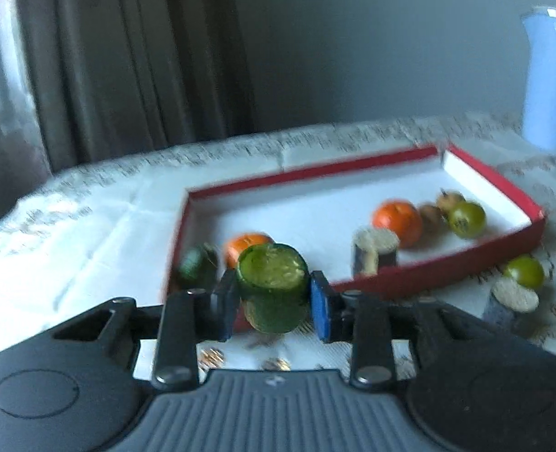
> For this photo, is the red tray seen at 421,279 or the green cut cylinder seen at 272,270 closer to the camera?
green cut cylinder
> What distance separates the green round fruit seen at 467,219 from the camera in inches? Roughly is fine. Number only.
10
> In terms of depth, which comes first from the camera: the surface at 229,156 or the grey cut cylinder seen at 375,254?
grey cut cylinder seen at 375,254
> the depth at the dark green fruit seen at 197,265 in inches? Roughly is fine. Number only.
10
